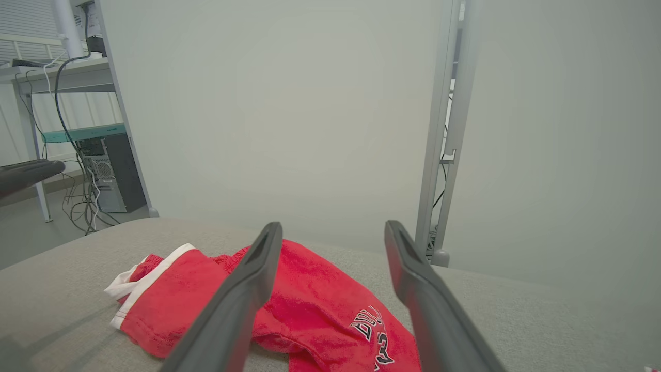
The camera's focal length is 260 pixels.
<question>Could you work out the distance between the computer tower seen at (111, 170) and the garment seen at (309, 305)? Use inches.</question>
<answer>I get 59.7 in.</answer>
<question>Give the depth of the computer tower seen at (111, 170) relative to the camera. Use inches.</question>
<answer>Depth: 50.4 in.</answer>
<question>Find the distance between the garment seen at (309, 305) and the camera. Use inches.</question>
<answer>9.7 in.</answer>
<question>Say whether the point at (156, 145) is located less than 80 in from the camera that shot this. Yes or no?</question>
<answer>yes</answer>
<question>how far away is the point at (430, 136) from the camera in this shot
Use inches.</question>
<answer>About 23.2 in.</answer>
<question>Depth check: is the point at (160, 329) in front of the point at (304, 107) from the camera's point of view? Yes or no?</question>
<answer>yes</answer>
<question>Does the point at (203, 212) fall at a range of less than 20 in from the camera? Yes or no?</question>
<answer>no</answer>
